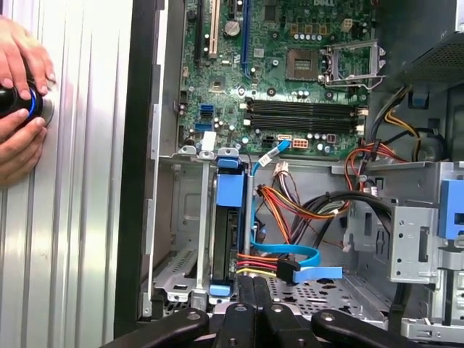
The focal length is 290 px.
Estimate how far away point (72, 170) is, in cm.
40.5
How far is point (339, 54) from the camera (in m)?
0.368
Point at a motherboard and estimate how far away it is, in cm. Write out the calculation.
Location: (259, 87)
Edge pixels: (182, 70), (355, 79)
Apparent size = sqrt((355 - 182)^2 + (79 - 70)^2) = 173 px
True size: about 22.0 cm
Depth = focal length * true size / apparent size = 290 * 22.0 / 173 = 36.9 cm
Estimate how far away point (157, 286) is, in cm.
24.2
